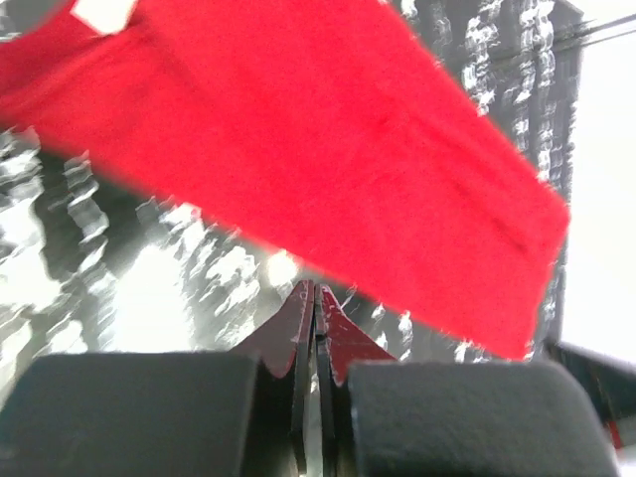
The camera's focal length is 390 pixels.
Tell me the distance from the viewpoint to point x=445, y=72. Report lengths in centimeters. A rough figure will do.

roughly 42 centimeters

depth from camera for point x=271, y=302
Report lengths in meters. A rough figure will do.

roughly 0.33 meters

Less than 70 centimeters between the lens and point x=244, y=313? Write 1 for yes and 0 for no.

1

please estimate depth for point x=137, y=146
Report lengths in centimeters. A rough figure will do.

roughly 25 centimeters

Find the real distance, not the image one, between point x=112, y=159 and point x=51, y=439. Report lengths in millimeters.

roughly 251 millimeters

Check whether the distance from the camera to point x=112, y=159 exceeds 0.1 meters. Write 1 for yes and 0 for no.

1

